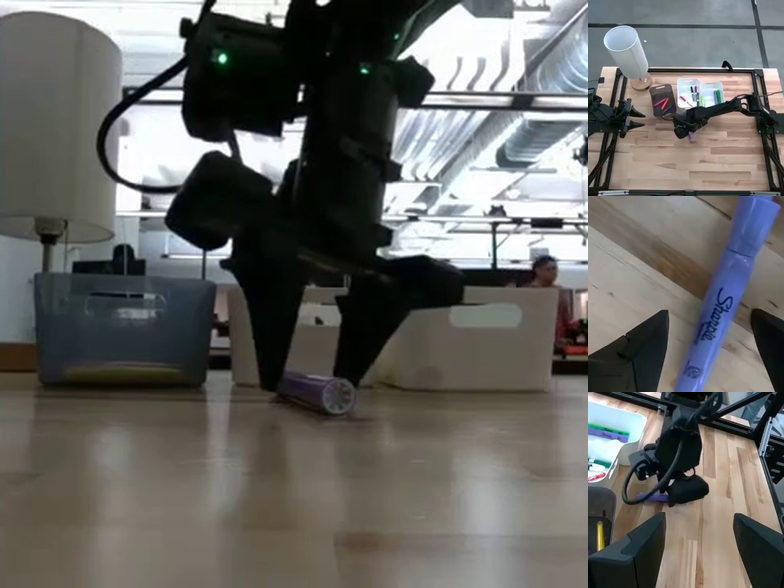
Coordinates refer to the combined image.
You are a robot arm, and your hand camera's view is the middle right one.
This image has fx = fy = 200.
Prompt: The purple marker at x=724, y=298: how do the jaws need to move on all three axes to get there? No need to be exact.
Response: Right: 0.00 metres; up: 0.02 metres; back: 0.01 metres

